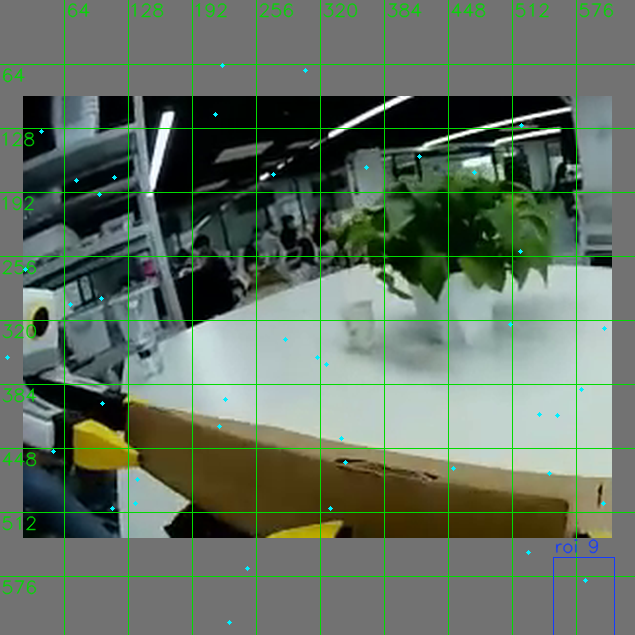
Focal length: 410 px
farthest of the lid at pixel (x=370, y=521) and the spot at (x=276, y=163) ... spot at (x=276, y=163)
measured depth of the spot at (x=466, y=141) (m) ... 5.38
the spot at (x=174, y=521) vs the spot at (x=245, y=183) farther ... spot at (x=245, y=183)
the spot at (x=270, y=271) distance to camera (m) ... 6.03
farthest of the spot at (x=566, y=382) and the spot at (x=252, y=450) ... spot at (x=566, y=382)
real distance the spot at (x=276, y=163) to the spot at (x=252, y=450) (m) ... 6.76
